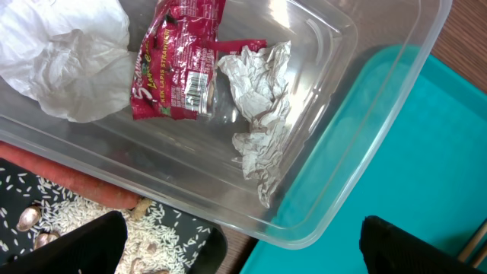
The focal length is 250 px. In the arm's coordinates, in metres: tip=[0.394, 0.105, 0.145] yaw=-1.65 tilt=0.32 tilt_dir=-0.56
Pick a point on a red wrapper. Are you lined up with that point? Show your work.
Red wrapper: pixel (173, 84)
Where the gripper would land: (220, 146)
Offset right in the picture ~ -0.040 m
Offset up in the picture ~ 0.057 m
Picture right, in the arm's axes = (cos(yaw), sin(yaw)) = (cos(-1.65), sin(-1.65)) = (-0.079, -0.997)
Picture up, in the arm's axes = (-sin(yaw), cos(yaw)) = (0.997, -0.079)
Move = offset right * picture right + offset up * picture up = -0.040 * (-0.079, -0.997) + 0.057 * (0.997, -0.079) = (0.060, 0.035) m
Target = tip + move = (0.394, 0.105) + (0.060, 0.035) = (0.454, 0.140) m
Length of the move = sqrt(0.060**2 + 0.035**2) = 0.069 m
Lined up (within 0.02 m)? 0.069 >= 0.02, so no
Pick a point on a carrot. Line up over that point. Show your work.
Carrot: pixel (93, 189)
Where the gripper would land: (220, 146)
Offset right in the picture ~ -0.107 m
Offset up in the picture ~ -0.030 m
Picture right, in the arm's axes = (cos(yaw), sin(yaw)) = (cos(-1.65), sin(-1.65)) = (-0.079, -0.997)
Picture up, in the arm's axes = (-sin(yaw), cos(yaw)) = (0.997, -0.079)
Move = offset right * picture right + offset up * picture up = -0.107 * (-0.079, -0.997) + (-0.030) * (0.997, -0.079) = (-0.021, 0.109) m
Target = tip + move = (0.394, 0.105) + (-0.021, 0.109) = (0.373, 0.214) m
Length of the move = sqrt((-0.021)**2 + 0.109**2) = 0.111 m
Lined up before moving (within 0.02 m)? 0.111 >= 0.02, so no
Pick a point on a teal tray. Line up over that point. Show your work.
Teal tray: pixel (420, 189)
Where the gripper would land: (220, 146)
Offset right in the picture ~ 0.230 m
Offset up in the picture ~ -0.055 m
Picture right, in the arm's axes = (cos(yaw), sin(yaw)) = (cos(-1.65), sin(-1.65)) = (-0.079, -0.997)
Picture up, in the arm's axes = (-sin(yaw), cos(yaw)) = (0.997, -0.079)
Move = offset right * picture right + offset up * picture up = 0.230 * (-0.079, -0.997) + (-0.055) * (0.997, -0.079) = (-0.073, -0.225) m
Target = tip + move = (0.394, 0.105) + (-0.073, -0.225) = (0.321, -0.120) m
Length of the move = sqrt((-0.073)**2 + (-0.225)**2) = 0.237 m
Lined up before moving (within 0.02 m)? 0.237 >= 0.02, so no
